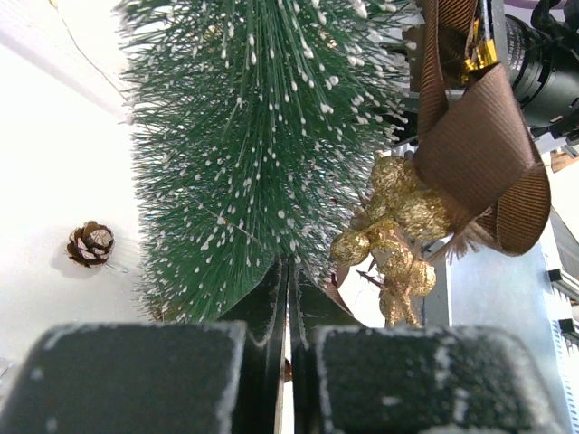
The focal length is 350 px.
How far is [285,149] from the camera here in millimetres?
162

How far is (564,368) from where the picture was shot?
711 mm

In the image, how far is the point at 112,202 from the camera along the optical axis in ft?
1.157

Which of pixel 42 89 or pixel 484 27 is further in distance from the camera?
pixel 42 89

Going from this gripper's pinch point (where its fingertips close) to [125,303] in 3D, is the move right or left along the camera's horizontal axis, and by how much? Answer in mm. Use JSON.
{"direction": "left", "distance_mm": 152}

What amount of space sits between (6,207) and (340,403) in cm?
37.2

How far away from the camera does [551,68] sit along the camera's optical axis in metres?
0.213

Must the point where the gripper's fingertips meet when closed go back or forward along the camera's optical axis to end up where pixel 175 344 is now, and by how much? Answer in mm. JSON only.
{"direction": "back", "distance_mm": 116}

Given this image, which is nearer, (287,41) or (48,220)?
(287,41)

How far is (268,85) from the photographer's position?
147 mm

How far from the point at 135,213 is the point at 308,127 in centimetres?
26.6

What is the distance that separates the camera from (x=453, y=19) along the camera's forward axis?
0.170 m

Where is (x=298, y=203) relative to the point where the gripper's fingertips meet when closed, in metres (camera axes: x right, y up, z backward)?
(0.004, 0.025, -0.020)

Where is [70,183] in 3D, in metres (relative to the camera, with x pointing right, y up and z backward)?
(-0.215, 0.035, -0.338)

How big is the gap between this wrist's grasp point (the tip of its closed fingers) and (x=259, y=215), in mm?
35

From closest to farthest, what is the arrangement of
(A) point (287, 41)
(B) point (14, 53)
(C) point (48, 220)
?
1. (A) point (287, 41)
2. (C) point (48, 220)
3. (B) point (14, 53)

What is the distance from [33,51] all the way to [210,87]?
33.4 centimetres

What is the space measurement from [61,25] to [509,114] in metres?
0.462

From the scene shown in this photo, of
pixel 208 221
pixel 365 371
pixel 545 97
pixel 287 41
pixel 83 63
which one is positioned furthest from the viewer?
pixel 83 63

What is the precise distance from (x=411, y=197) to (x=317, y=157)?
4.8 centimetres

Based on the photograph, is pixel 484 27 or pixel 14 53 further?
pixel 14 53

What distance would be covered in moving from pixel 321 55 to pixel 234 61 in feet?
0.117

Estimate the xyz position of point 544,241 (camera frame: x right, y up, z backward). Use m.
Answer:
(0.637, -0.056, -0.886)

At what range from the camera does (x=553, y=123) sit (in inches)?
10.23

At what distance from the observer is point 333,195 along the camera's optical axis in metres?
0.170

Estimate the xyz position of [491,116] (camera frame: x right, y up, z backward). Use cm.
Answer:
(7.9, 4.1, -14.0)

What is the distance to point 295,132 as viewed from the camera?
6.25 inches
